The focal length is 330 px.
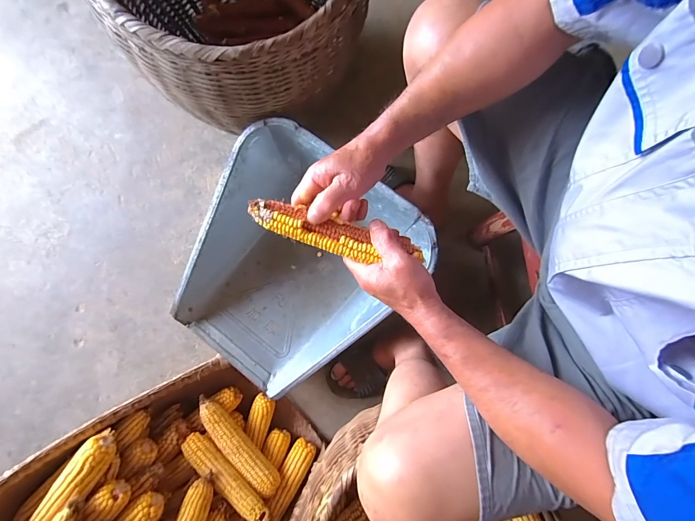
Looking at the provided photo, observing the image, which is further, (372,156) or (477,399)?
(372,156)

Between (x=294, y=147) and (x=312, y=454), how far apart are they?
0.635 metres

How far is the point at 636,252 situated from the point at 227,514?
732mm

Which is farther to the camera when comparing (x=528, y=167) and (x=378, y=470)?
(x=528, y=167)

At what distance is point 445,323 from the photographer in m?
0.346

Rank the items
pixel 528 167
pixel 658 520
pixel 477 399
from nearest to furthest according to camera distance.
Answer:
1. pixel 658 520
2. pixel 477 399
3. pixel 528 167

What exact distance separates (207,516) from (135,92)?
0.993 m

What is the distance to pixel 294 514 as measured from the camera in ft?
2.059

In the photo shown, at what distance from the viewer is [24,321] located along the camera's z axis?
0.779 metres

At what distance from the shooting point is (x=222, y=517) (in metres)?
0.589

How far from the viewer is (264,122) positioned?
0.608m

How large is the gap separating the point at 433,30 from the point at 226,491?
796 mm

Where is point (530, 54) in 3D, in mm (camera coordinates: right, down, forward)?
(178, -201, 321)

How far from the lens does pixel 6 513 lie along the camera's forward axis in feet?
1.690

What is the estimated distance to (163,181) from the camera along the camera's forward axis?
2.745 feet

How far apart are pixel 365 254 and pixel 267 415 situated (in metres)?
0.509

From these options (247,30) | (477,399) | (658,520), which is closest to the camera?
(658,520)

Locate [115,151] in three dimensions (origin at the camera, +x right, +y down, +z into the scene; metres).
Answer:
(-0.611, -0.288, 0.871)

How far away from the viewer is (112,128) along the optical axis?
86.7cm

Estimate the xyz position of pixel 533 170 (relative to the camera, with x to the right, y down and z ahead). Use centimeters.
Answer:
(24.4, -11.9, 43.5)

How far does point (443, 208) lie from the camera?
84.6 cm

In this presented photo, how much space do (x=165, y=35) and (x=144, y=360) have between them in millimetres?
666

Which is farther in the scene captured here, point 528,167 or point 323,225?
point 528,167
